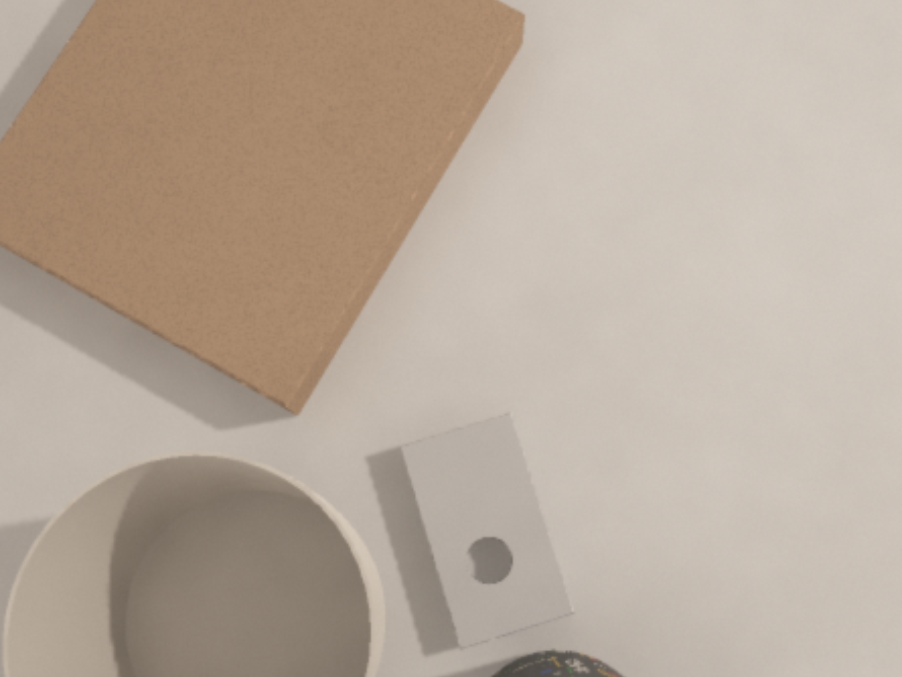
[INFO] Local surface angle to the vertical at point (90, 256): 90 degrees
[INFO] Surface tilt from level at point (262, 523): 0 degrees
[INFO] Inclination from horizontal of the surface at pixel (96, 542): 87 degrees
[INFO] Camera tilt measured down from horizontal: 78 degrees
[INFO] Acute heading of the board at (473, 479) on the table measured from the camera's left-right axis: 73 degrees
